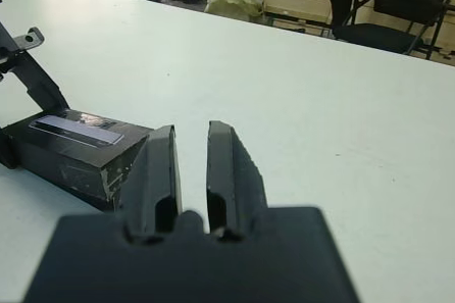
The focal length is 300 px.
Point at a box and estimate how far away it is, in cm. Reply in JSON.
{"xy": [83, 152], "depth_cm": 19.7}
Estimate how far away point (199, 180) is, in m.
0.24
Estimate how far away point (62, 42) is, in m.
0.47
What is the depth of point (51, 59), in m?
0.41
